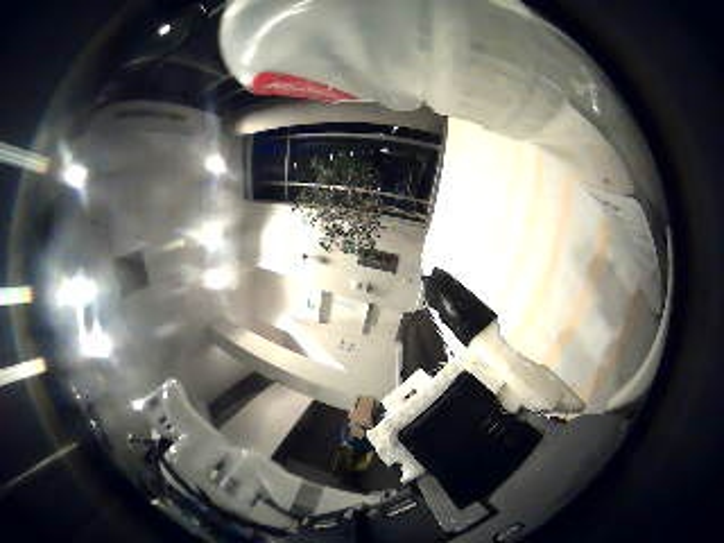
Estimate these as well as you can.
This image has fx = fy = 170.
(1) How do the spot at pixel (516, 290) and the spot at pixel (288, 211) compare, which is closer to the camera?
Solution: the spot at pixel (516, 290)
(2) How do the spot at pixel (231, 159) and the spot at pixel (288, 399) compare, which is closer to the camera?
Solution: the spot at pixel (231, 159)
(3) How do the spot at pixel (306, 304) and the spot at pixel (412, 274) compare, which is closer to the camera?
Solution: the spot at pixel (412, 274)
(4) please estimate depth for the spot at pixel (279, 191)
[cm]
Solution: 330 cm
(5) need distance the spot at pixel (279, 191) to the spot at pixel (306, 304)
[cm]
Solution: 252 cm
(6) Estimate how far the spot at pixel (288, 211) lies from the spot at pixel (231, 159) in the physical scene. [cm]
Solution: 169 cm
